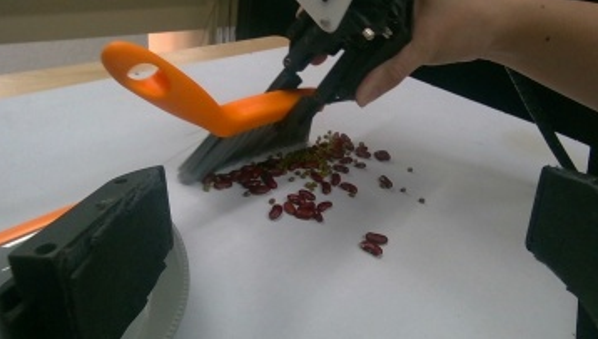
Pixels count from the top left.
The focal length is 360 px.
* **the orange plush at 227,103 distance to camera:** no orange plush in this image
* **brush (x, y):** 233,117
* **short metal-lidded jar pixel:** no short metal-lidded jar visible
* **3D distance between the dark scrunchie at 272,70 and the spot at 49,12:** not in frame
